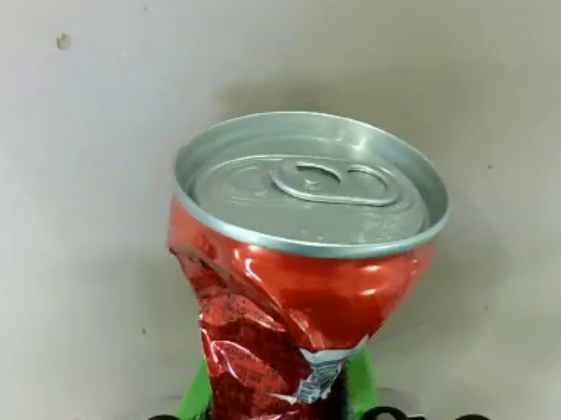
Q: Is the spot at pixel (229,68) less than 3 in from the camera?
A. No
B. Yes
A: A. No
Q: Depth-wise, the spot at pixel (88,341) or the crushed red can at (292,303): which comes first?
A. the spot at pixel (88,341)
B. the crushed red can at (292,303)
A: B. the crushed red can at (292,303)
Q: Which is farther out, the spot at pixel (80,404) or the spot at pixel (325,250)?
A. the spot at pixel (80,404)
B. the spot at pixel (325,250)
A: A. the spot at pixel (80,404)
